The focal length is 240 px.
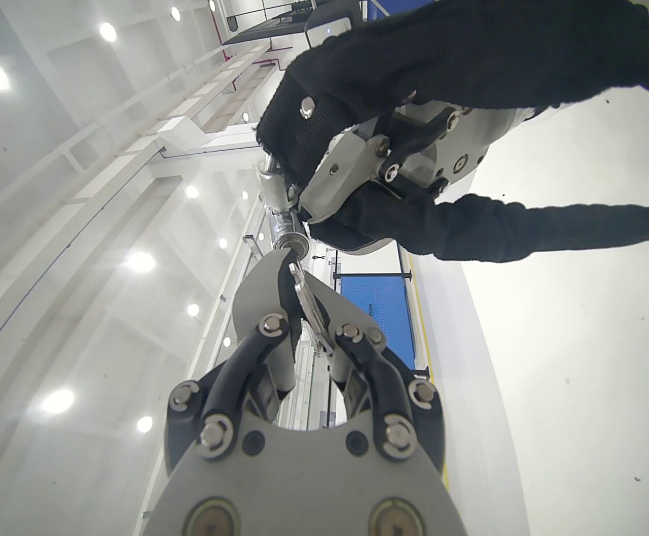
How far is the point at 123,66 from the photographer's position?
4.560m

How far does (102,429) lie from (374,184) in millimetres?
5380

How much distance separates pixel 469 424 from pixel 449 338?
695 mm

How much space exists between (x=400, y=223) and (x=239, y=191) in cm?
703.3

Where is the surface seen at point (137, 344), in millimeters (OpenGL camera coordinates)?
(-3163, -1319, -4309)

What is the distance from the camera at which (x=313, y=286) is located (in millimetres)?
119

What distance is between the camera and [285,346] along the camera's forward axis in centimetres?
8.7

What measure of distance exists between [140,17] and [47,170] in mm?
3764

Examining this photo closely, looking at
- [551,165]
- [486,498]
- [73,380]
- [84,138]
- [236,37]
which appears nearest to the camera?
[551,165]

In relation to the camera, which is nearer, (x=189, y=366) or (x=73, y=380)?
(x=73, y=380)

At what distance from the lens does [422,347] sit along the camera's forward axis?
293.5 centimetres

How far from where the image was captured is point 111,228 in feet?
15.465

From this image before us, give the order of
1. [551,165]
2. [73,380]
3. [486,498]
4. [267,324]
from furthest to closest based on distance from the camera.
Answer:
1. [73,380]
2. [486,498]
3. [551,165]
4. [267,324]

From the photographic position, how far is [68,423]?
3.134 meters

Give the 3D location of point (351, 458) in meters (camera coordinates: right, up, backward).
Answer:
(0.010, -0.045, -0.057)

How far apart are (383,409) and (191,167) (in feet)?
22.736

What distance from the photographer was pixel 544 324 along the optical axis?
1.151ft

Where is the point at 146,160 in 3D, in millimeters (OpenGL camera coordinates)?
(-3387, 2319, -4864)

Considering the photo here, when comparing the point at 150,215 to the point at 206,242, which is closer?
the point at 150,215

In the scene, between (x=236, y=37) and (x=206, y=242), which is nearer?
(x=236, y=37)

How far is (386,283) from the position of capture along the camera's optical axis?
3609 mm

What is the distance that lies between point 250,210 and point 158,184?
88.43 inches

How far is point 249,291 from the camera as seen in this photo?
111mm
